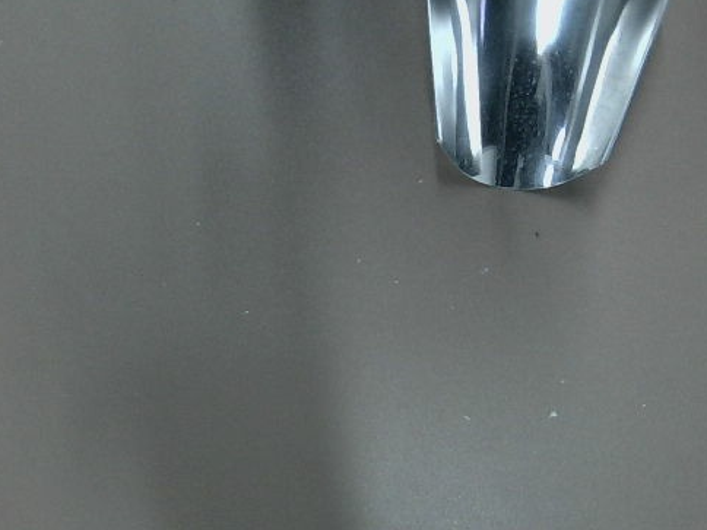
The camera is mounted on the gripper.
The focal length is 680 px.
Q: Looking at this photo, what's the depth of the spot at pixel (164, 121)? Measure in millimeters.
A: Maybe 302 millimeters.
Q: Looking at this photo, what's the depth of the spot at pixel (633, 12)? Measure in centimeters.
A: Close to 25.8 centimeters.
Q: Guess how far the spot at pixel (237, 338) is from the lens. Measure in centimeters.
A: Approximately 30.3 centimeters.
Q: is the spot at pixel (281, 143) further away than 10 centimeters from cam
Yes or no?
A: Yes.
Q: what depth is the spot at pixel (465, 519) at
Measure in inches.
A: Somewhere near 11.7 inches.
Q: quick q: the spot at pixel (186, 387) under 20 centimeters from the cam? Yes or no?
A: No.
